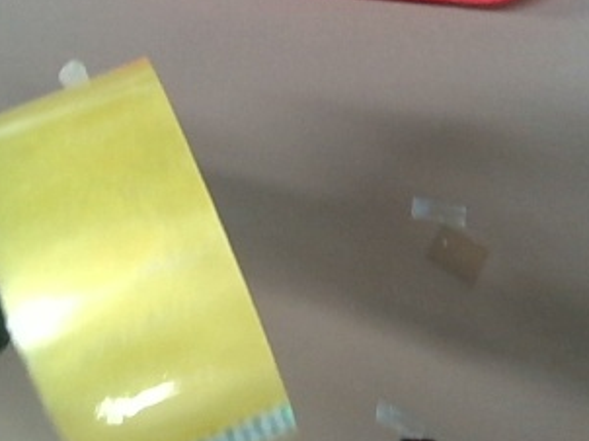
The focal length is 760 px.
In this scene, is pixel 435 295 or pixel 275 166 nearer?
pixel 435 295

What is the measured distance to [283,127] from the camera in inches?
18.07

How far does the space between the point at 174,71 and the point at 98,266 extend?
0.35 m

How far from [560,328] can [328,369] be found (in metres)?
0.14

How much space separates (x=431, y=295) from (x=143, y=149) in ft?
0.96

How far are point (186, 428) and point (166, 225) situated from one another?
4.6cm

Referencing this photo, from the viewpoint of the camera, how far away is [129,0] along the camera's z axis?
19.71 inches

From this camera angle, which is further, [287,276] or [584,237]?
[287,276]

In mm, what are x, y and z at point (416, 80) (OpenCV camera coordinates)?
(65, -76, 411)

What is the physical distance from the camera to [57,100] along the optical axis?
18.6 cm

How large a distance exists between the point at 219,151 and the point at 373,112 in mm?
112

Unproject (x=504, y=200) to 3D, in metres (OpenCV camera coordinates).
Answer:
(0.108, -0.011, 0.401)

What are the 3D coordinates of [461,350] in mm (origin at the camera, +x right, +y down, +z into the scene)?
(92, 71, 431)

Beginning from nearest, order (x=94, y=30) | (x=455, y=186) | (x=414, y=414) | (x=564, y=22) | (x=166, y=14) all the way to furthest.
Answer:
1. (x=564, y=22)
2. (x=455, y=186)
3. (x=414, y=414)
4. (x=166, y=14)
5. (x=94, y=30)

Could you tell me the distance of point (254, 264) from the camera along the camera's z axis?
49.2cm

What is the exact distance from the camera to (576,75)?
370 millimetres

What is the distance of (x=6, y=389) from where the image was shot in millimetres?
662

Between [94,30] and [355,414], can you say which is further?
[94,30]

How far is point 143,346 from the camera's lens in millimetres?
164

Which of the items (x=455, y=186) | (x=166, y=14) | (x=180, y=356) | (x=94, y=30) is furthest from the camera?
(x=94, y=30)

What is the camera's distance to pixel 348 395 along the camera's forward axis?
18.73 inches

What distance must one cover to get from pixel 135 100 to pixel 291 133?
0.28 metres

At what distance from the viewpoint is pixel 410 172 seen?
42.4 centimetres
